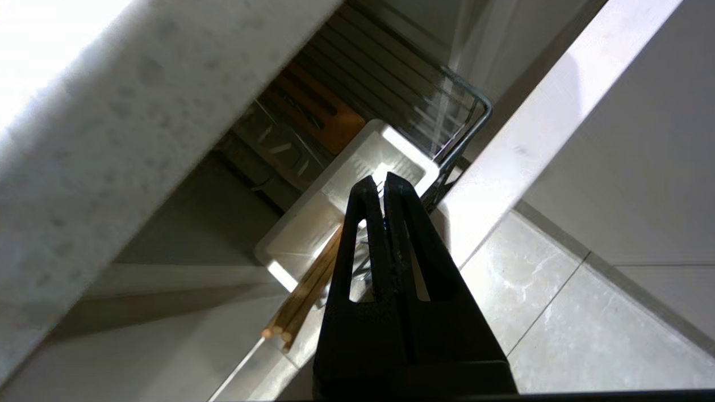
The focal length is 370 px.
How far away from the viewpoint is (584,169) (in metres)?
0.527

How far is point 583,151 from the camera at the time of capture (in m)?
0.494

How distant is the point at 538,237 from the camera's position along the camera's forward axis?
827 mm

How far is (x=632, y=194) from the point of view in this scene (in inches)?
19.58

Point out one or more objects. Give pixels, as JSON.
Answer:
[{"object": "wooden chopsticks", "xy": [307, 288]}, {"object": "thin silver fork", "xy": [379, 185]}, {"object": "open pull-out dish rack", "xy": [464, 109]}]

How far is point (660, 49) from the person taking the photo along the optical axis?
0.301 metres

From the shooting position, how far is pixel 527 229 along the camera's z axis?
0.832 m

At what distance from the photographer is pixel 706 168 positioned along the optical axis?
0.376 meters

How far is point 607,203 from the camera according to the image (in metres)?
0.559
